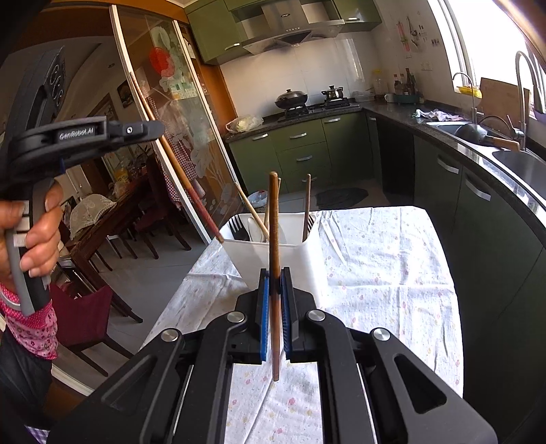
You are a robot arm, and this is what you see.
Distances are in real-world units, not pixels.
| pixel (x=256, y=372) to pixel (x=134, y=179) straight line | 2.38 m |
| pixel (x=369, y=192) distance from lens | 1.80 m |
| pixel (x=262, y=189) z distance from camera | 2.12 m |
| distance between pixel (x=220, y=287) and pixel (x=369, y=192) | 1.76 m |
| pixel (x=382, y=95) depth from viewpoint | 1.69 m |
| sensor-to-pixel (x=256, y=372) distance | 0.27 m |
